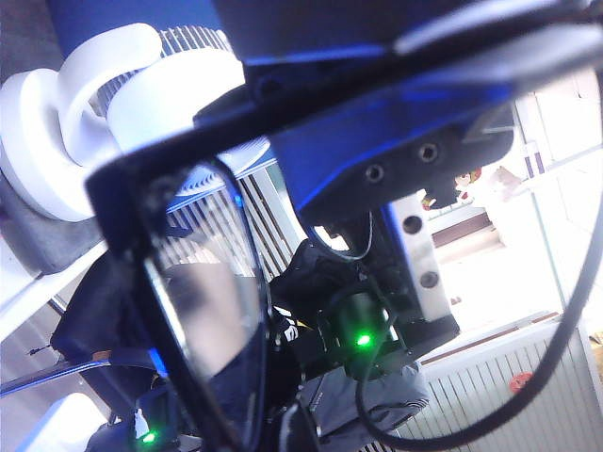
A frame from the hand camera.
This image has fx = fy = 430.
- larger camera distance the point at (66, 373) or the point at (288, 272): point at (288, 272)
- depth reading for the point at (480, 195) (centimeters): 211
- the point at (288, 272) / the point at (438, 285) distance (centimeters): 133
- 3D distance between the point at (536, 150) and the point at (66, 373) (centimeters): 216
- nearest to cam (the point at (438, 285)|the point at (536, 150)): point at (438, 285)
